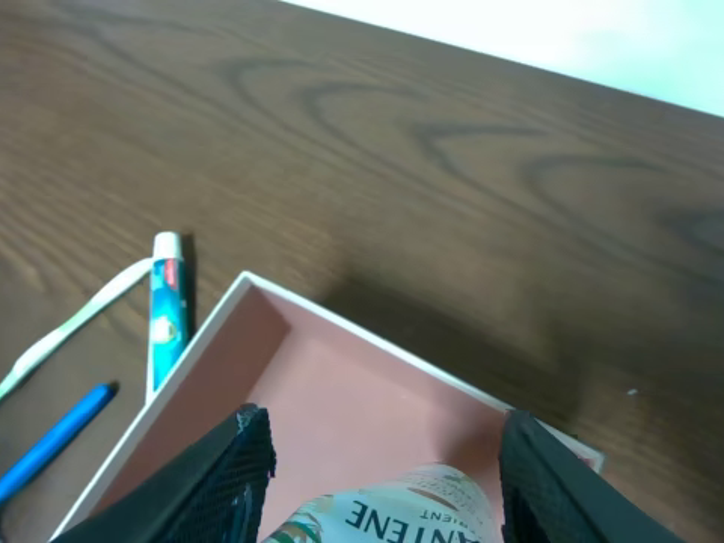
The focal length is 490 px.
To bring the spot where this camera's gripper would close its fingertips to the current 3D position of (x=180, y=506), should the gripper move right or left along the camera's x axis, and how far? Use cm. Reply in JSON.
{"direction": "left", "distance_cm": 2.5}

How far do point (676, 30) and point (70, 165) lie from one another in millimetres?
492

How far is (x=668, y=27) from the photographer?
32.7 centimetres

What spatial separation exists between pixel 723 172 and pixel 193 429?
1.294ft

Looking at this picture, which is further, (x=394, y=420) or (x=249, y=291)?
(x=394, y=420)

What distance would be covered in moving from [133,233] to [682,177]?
1.381ft

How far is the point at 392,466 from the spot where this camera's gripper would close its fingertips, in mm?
213

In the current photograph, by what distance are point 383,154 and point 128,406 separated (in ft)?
0.856

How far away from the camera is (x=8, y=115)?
477mm

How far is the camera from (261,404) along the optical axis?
0.319 metres

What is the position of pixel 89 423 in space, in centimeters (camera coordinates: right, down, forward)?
(-18.2, 10.1, 33.2)

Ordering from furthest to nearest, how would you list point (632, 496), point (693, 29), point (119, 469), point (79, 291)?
point (79, 291) → point (693, 29) → point (632, 496) → point (119, 469)

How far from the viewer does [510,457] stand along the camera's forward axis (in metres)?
0.088

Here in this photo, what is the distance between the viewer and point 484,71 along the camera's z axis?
1.365ft

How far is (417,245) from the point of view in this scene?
1.163 feet

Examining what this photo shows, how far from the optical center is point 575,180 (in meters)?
0.359

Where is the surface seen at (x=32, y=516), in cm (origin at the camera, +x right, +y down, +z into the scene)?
(-20.6, 15.4, 31.2)

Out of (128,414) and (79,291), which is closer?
(128,414)

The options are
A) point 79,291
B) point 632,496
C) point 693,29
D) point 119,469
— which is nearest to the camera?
point 119,469

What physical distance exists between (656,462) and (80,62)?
1.955ft

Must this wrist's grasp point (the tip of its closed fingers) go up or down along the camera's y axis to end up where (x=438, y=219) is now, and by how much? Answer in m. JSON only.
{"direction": "up", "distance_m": 0.073}

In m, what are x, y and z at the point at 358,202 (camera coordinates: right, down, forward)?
(-0.002, -0.053, 0.377)

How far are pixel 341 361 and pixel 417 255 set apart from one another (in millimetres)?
92

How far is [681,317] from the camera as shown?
1.002 feet

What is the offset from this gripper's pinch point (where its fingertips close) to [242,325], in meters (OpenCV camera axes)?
(-0.068, -0.005, 0.175)

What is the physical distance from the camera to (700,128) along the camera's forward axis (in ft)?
1.184

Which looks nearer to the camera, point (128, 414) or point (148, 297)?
point (128, 414)
